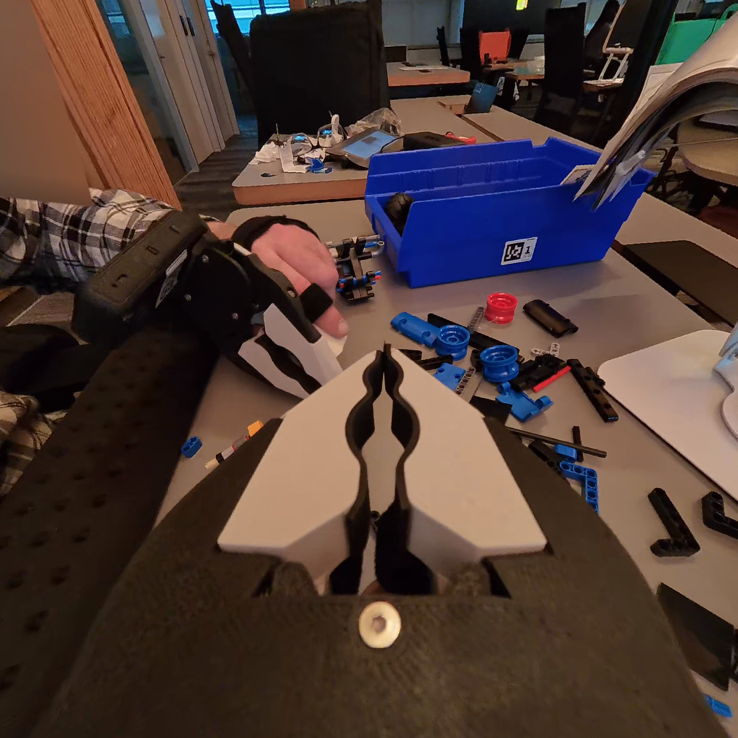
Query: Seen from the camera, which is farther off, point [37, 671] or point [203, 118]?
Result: point [203, 118]
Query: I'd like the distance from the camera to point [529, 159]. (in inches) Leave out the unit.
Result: 21
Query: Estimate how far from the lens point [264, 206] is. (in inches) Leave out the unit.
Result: 28
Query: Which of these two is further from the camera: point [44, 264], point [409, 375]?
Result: point [44, 264]
